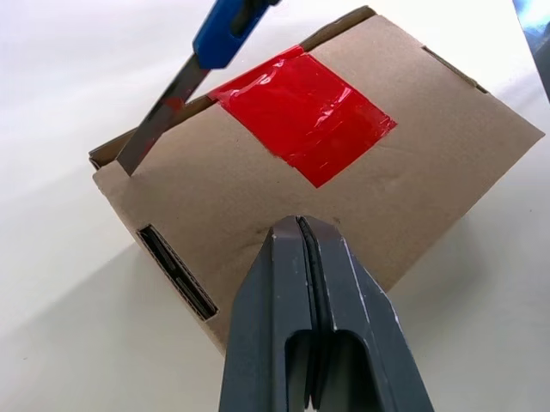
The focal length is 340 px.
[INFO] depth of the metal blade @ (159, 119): 11.0cm
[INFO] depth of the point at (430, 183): 12.6cm
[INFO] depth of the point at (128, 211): 11.4cm
